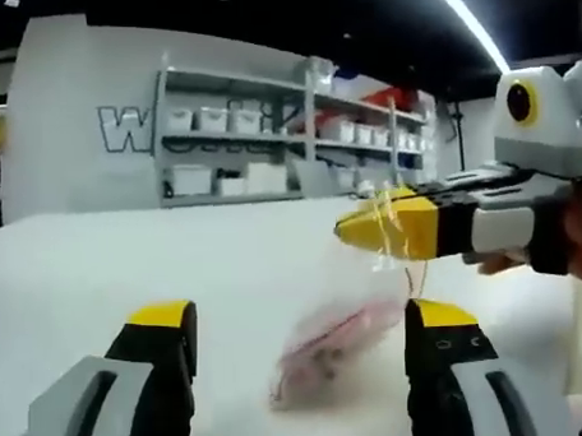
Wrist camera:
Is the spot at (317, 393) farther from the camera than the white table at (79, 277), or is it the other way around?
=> the white table at (79, 277)
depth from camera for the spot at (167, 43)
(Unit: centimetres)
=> about 226.6 centimetres
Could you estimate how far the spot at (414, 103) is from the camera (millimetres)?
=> about 4122 millimetres
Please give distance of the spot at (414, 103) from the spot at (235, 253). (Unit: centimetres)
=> about 477.2 centimetres
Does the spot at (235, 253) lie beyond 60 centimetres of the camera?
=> nope
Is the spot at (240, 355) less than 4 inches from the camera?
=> nope
